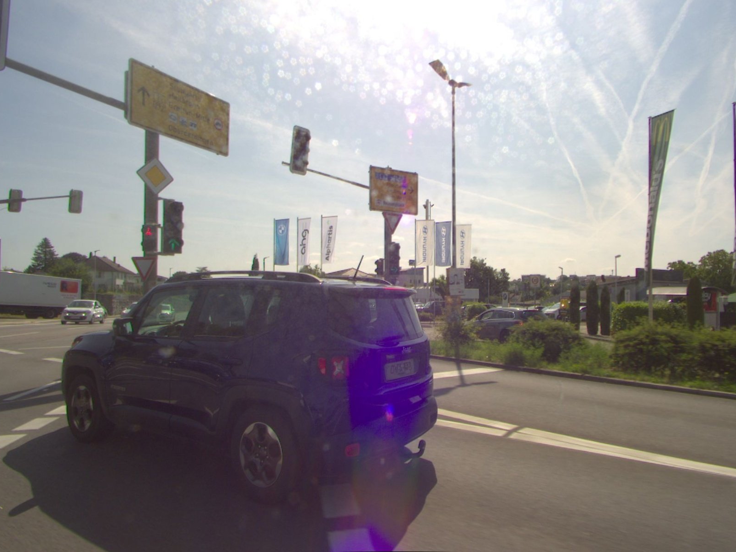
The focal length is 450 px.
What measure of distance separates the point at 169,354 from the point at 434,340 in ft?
7.35

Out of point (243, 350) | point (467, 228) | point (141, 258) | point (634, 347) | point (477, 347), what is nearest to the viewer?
point (243, 350)

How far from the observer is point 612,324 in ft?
79.6

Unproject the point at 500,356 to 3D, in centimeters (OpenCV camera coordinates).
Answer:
(326, 190, 1092)

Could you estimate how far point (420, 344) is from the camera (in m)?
3.20

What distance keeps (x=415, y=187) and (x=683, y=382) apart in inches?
429

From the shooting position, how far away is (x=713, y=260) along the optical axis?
7238cm

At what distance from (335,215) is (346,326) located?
108 feet

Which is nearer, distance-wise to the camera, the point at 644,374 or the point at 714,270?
the point at 644,374

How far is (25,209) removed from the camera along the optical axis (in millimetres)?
22388

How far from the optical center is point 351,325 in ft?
9.91

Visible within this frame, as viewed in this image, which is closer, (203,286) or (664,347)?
(203,286)

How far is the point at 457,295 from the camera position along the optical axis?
14.6 m

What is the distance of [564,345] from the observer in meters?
10.6

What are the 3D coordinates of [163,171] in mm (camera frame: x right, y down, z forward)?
(-4517, -2220, 10296)

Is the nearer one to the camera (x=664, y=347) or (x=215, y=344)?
(x=215, y=344)

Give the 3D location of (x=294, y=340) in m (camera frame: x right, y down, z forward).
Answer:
(-0.52, 0.44, 3.22)

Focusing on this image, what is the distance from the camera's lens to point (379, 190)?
52.5 ft

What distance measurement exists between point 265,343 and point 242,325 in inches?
28.5

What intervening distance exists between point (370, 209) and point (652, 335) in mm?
9628

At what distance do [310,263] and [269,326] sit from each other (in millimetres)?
31970

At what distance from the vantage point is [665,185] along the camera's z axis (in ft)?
56.7

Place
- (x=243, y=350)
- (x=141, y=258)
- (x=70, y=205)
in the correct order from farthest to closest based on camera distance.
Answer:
(x=70, y=205)
(x=141, y=258)
(x=243, y=350)
